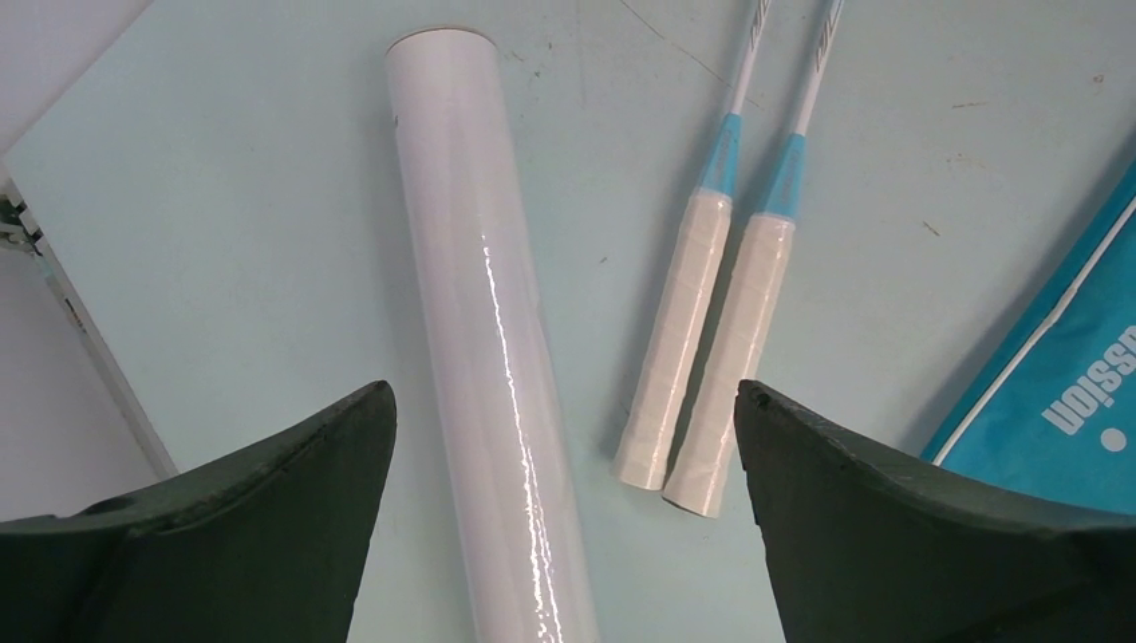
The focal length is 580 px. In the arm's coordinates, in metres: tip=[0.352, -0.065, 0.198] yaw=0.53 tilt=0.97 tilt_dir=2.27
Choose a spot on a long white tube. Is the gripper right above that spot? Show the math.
Long white tube: at (523, 545)
Where the gripper would land: (643, 375)
Gap right in the image ≈ -0.058 m
Gap up in the image ≈ -0.085 m
Image right, in the arm's axes = (cos(yaw), sin(yaw)) = (cos(0.53), sin(0.53)) = (0.863, 0.506)
Image up, in the arm's axes = (-sin(yaw), cos(yaw)) = (-0.506, 0.863)
Move = gap right · image right + gap up · image up = -0.058 · (0.863, 0.506) + (-0.085) · (-0.506, 0.863) = (-0.007, -0.103) m
New position = tip + move = (0.352, -0.065) + (-0.007, -0.103) = (0.345, -0.168) m
Length of the move = √((-0.007)² + (-0.103)²) = 0.103 m
Lined up (within 0.02 m)? 0.103 ≥ 0.02, so no
